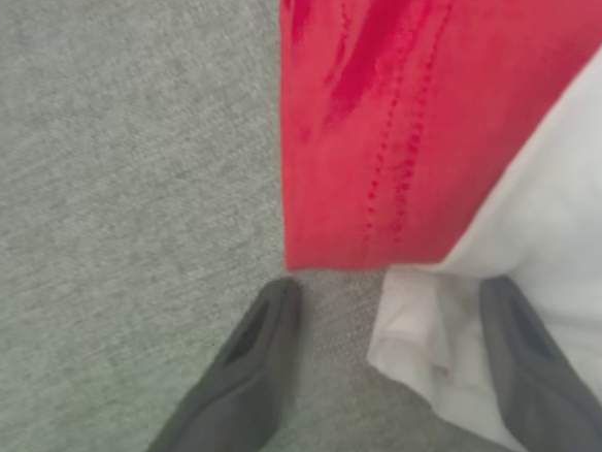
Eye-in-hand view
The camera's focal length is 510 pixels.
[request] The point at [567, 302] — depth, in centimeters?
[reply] 8.2 centimeters
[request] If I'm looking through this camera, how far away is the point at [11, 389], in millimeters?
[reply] 113 millimeters
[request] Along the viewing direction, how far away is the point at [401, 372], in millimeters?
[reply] 87 millimeters
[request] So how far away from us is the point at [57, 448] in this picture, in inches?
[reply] 4.2 inches
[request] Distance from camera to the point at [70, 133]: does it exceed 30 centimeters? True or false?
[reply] false
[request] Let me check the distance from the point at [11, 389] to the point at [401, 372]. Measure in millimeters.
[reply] 81 millimeters
